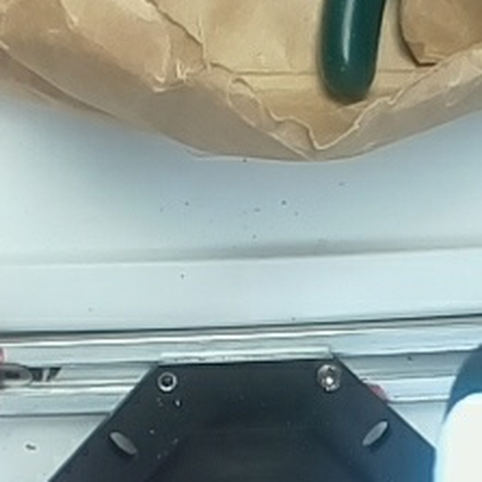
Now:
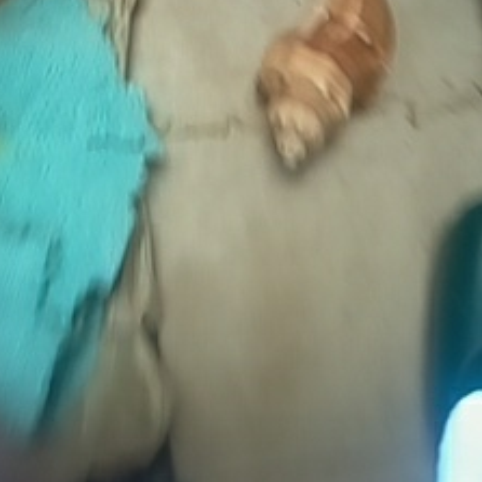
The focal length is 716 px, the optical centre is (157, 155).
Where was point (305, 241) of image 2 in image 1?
out of view
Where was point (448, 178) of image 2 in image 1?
out of view
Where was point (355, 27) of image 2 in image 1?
out of view
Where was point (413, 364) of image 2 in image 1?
[311, 23]
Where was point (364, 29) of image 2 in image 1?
out of view
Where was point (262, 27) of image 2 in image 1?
out of view
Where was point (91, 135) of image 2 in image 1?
out of view
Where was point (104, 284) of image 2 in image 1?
out of view
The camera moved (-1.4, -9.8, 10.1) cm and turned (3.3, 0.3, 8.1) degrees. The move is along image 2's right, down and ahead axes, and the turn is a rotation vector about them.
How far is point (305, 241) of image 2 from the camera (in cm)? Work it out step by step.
In image 1: out of view, so can't triangulate
Depth ≈ 18.8 cm
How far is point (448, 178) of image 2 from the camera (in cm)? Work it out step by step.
In image 1: out of view, so can't triangulate
Depth ≈ 18.9 cm
